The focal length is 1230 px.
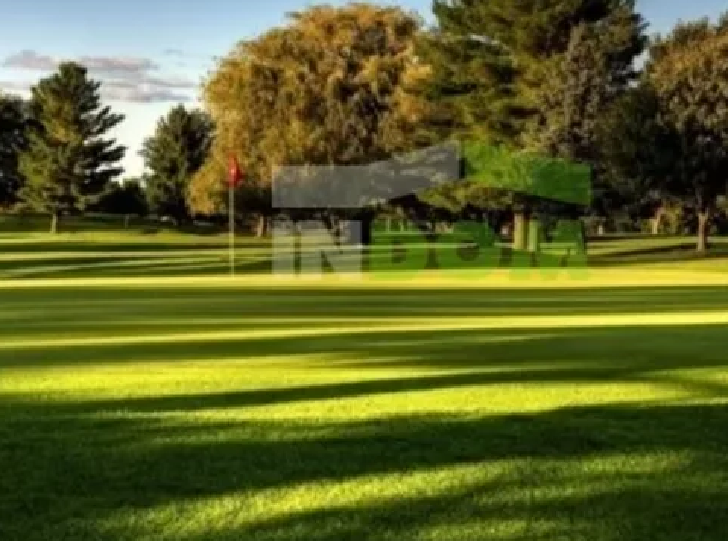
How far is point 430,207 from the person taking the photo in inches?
2711

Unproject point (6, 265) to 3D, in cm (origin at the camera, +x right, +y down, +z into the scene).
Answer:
(-1364, -23, 4795)

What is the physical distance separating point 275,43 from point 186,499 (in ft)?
197

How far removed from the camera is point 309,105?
2507 inches

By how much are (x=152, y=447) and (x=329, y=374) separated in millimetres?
3761

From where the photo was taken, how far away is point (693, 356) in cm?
1246

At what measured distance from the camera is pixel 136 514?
20.0ft

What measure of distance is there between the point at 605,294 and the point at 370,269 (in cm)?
1593

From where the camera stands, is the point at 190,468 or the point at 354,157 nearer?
the point at 190,468

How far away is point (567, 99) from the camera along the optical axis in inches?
2132

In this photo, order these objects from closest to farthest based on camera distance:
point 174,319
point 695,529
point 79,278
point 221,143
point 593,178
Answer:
point 695,529, point 174,319, point 79,278, point 593,178, point 221,143

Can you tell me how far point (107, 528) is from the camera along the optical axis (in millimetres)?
5893

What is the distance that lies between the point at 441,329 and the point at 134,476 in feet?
33.5

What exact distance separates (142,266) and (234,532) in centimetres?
4092

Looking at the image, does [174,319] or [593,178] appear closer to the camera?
[174,319]

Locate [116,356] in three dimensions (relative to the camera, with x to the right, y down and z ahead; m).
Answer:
(-2.63, 0.91, 13.34)

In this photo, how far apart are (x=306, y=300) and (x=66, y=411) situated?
53.0 feet

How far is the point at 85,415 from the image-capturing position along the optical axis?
883 cm

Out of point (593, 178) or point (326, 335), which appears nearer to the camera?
point (326, 335)

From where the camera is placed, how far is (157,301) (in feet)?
81.7

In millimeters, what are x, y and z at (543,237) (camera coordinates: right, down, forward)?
(8831, -1605, 60187)

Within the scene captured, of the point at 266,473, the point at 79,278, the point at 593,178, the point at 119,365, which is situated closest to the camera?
the point at 266,473

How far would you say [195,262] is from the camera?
50.5 m
